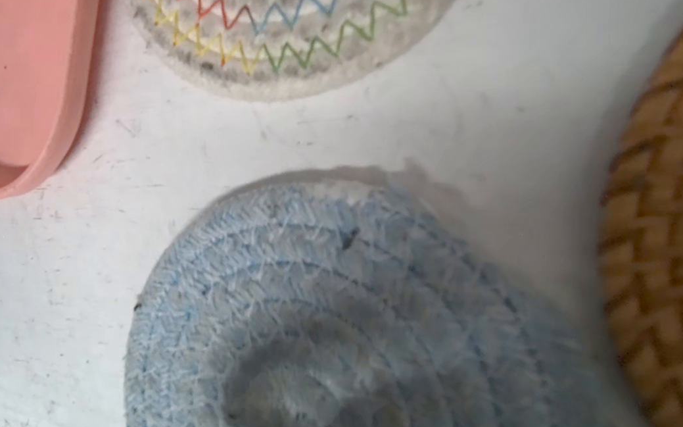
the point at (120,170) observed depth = 0.121 m
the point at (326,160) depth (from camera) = 0.106 m
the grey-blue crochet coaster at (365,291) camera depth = 0.097 m
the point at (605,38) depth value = 0.092 m
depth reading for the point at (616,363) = 0.092 m
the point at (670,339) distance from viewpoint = 0.086 m
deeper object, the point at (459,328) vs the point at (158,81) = the point at (158,81)
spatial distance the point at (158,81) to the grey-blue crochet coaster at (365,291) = 0.078 m
